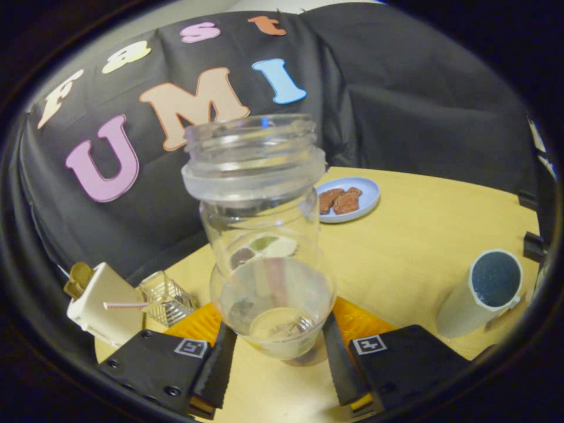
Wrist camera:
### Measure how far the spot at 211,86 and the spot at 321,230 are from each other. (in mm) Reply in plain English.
The segment joining the spot at 211,86 and the spot at 321,230 has a length of 663 millimeters.

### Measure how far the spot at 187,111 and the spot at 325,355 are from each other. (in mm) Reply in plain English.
The segment joining the spot at 187,111 and the spot at 325,355 has a length of 777 millimeters.

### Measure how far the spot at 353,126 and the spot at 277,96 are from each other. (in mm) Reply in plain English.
The segment joining the spot at 353,126 and the spot at 277,96 has a length of 464 millimeters.

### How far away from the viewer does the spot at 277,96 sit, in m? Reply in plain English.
The spot at 277,96 lies at roughly 0.644 meters from the camera.

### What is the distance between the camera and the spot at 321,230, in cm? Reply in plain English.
From the lens, the spot at 321,230 is about 40.7 centimeters away.

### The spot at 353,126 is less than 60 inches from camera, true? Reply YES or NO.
YES

